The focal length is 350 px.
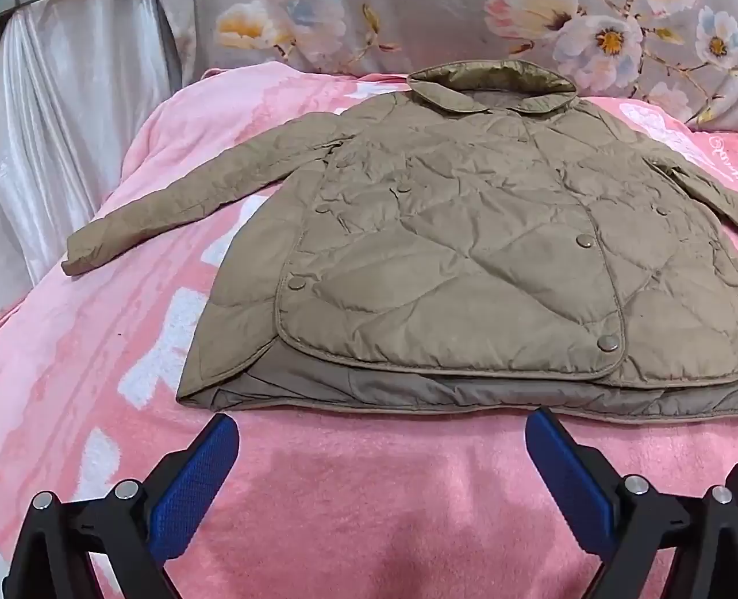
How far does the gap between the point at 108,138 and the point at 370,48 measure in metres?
0.538

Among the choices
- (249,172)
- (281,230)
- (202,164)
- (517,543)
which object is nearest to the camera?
(517,543)

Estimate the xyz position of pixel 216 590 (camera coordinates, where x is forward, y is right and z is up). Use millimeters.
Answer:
(127, -83, -153)

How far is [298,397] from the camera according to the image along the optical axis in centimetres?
19.1

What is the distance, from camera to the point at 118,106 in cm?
46.4

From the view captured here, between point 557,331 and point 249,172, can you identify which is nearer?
point 557,331

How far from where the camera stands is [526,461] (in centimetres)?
16.3

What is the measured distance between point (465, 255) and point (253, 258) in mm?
165

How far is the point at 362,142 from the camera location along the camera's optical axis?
39.8 cm

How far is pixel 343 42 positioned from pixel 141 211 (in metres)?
0.518

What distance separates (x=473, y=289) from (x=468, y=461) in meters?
0.099

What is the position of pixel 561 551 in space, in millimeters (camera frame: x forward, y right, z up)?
(124, 96, -126)

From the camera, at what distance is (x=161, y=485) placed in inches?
2.60

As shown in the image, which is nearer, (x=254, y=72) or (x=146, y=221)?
(x=146, y=221)

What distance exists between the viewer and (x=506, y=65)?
44.9 cm

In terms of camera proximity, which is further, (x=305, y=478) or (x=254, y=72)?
(x=254, y=72)

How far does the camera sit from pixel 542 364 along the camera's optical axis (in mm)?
165

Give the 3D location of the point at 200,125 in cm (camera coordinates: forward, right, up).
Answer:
(51.1, -29.4, 30.3)

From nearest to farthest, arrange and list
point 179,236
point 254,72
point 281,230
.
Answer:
point 281,230 → point 179,236 → point 254,72

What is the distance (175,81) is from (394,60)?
481 mm

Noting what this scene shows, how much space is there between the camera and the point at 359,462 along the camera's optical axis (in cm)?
17.6

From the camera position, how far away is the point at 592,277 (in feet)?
0.650

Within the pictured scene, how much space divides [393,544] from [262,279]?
0.200 metres
